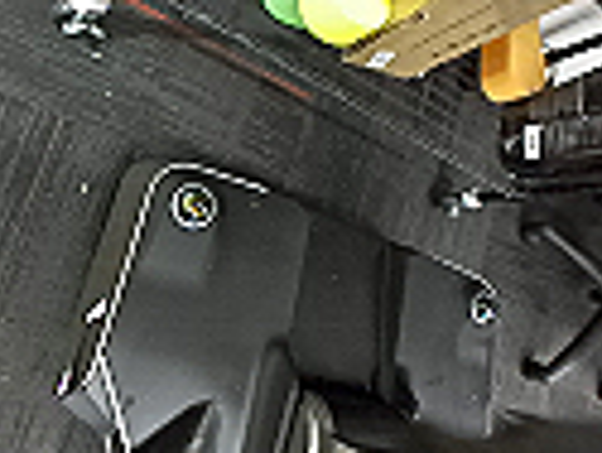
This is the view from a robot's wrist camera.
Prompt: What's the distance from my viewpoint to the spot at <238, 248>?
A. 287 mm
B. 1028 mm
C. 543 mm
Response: C. 543 mm

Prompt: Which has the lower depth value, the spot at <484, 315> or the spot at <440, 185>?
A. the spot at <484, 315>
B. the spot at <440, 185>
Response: A. the spot at <484, 315>

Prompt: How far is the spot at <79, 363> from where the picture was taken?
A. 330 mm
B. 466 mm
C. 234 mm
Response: B. 466 mm

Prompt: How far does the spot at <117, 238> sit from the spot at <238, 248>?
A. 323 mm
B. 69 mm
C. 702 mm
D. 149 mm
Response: D. 149 mm

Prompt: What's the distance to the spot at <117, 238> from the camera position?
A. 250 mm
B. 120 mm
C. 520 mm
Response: C. 520 mm

